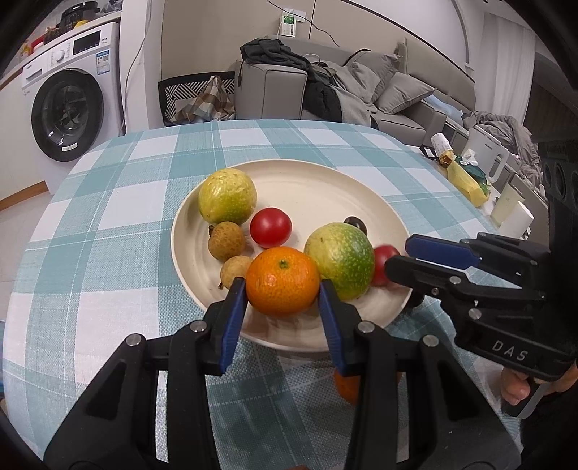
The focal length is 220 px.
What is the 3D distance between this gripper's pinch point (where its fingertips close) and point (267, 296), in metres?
0.028

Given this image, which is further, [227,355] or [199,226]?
[199,226]

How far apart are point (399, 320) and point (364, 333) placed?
9.9cm

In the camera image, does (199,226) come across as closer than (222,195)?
No

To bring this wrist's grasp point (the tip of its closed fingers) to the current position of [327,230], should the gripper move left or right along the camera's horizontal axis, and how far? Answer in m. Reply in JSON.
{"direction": "right", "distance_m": 0.028}

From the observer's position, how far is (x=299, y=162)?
0.238m

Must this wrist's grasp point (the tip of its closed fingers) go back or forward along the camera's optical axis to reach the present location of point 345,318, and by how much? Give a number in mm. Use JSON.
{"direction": "back", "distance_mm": 44}

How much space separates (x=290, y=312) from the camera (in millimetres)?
106

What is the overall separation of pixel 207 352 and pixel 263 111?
92.6cm

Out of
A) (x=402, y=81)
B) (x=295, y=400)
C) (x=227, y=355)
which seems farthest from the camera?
(x=402, y=81)

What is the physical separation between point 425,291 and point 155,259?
194mm

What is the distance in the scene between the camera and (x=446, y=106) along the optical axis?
135.8cm

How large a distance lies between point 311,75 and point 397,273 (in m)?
0.973

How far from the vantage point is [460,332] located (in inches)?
2.88

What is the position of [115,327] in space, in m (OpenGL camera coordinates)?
(-0.117, -0.070, -0.111)

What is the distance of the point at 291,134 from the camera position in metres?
0.373

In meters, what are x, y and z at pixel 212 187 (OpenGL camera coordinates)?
(-0.052, 0.029, -0.157)

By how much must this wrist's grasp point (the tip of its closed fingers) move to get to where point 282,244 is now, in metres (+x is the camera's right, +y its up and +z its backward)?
(0.000, 0.021, -0.040)

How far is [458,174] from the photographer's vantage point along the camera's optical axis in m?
0.491

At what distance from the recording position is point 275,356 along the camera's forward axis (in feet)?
0.398

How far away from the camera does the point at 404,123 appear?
1.129 m

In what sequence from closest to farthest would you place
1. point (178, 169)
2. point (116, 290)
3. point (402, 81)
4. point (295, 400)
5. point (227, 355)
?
point (227, 355) → point (295, 400) → point (116, 290) → point (178, 169) → point (402, 81)

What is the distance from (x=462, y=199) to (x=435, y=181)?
0.068m

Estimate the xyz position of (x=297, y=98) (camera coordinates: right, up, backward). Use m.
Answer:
(0.060, 0.542, -0.826)

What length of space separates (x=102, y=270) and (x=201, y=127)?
313mm

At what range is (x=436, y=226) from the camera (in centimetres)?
24.0

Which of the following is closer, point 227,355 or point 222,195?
point 227,355
